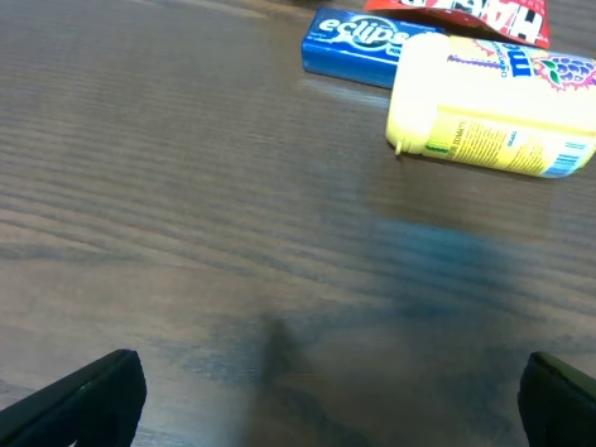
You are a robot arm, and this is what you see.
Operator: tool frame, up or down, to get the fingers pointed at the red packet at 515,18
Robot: The gripper should go up.
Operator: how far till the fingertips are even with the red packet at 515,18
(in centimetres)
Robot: Approx. 20.6 centimetres.
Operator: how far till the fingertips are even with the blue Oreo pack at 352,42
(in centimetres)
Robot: Approx. 18.2 centimetres.
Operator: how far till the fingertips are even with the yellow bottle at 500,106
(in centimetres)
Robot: Approx. 10.8 centimetres.
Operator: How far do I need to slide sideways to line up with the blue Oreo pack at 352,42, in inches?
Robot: Approximately 0.5 inches right.
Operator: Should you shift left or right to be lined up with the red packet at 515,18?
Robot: The answer is right.
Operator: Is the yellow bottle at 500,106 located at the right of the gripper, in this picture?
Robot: yes
